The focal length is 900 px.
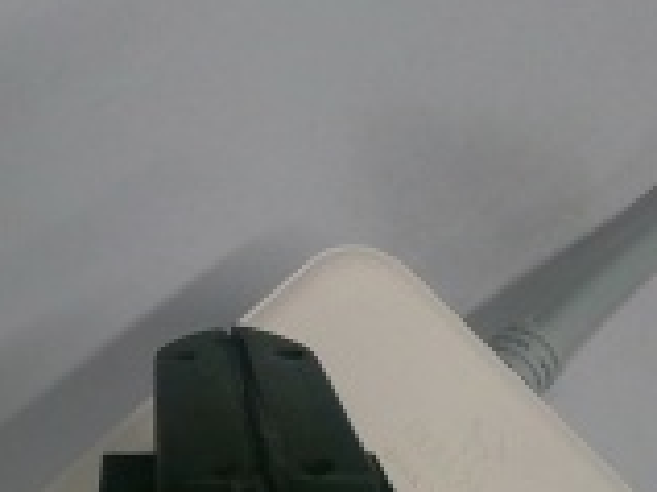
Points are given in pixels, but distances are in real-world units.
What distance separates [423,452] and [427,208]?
7.1 cm

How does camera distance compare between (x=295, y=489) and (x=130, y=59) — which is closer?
(x=295, y=489)

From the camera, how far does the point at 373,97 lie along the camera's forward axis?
0.196m

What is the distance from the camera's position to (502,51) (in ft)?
0.714

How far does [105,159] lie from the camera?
0.164 meters

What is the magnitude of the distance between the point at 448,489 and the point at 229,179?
74 mm

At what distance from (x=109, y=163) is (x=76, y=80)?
1.9 centimetres

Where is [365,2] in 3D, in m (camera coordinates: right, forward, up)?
(0.007, 0.209, 0.053)

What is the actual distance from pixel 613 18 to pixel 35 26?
139mm

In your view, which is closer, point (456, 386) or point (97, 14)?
point (456, 386)

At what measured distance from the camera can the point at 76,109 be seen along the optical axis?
6.55 inches

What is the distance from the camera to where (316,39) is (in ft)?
0.649

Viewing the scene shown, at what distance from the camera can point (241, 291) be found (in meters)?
0.162

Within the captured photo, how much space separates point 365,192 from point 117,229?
52mm

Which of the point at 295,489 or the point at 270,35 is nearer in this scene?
the point at 295,489

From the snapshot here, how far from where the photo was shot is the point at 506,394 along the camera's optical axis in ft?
0.452

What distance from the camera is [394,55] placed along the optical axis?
0.204m

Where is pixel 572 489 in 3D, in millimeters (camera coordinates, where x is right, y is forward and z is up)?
(34, 134, -35)

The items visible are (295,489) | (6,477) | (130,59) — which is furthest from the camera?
(130,59)

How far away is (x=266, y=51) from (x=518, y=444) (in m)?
0.098

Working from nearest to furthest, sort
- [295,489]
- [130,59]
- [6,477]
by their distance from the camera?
[295,489] → [6,477] → [130,59]

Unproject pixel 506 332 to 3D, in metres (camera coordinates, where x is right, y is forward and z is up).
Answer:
(0.033, 0.180, -0.017)

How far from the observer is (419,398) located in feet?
0.431
